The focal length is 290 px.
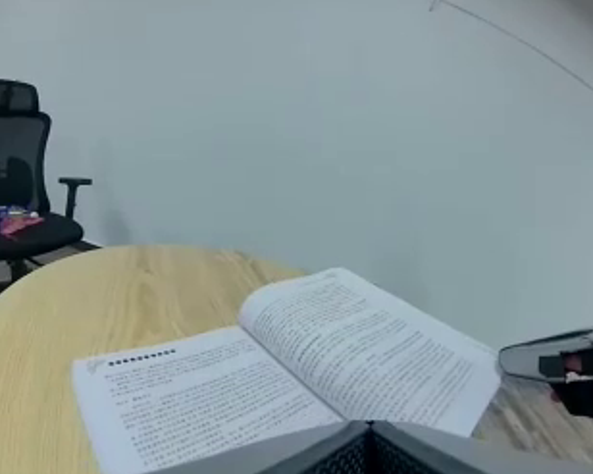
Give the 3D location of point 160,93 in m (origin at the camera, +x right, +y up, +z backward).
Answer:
(-0.833, 0.868, -1.704)

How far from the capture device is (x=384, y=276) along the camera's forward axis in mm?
1690

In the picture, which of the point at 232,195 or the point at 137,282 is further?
the point at 232,195

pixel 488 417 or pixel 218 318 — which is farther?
pixel 488 417

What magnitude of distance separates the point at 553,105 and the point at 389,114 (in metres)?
1.08

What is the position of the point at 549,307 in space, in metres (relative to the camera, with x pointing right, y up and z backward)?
(1.793, -0.456, -1.535)

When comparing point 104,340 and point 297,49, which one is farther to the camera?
point 297,49

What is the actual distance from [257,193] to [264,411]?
5.146 ft

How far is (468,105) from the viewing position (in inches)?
56.66

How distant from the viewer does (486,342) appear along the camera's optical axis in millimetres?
1662

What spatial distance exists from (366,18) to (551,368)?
187.6cm

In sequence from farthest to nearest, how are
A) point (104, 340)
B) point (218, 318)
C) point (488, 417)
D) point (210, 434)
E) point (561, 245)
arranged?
point (561, 245) > point (488, 417) > point (218, 318) > point (104, 340) > point (210, 434)

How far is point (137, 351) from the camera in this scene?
0.819 ft

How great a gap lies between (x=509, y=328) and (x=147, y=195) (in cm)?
259.1

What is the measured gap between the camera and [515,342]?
162.6 cm

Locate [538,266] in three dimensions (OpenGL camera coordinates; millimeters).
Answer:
(1592, -150, -1507)

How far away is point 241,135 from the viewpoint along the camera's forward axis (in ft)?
5.50

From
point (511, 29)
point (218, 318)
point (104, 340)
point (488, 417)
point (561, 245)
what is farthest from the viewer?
point (561, 245)

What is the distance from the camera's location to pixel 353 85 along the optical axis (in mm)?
1534

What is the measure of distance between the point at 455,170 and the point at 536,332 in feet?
4.50

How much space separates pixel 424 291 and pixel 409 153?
2.792 feet

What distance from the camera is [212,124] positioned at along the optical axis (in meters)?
1.69

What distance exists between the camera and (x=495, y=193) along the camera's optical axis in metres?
1.49
